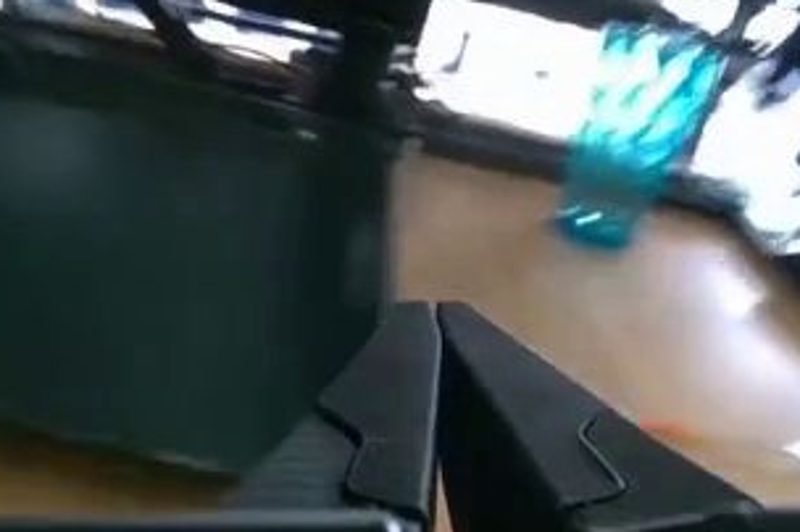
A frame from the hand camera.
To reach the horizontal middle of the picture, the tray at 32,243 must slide right.
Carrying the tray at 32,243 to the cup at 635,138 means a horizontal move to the right in the frame.
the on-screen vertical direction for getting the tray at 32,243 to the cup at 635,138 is up
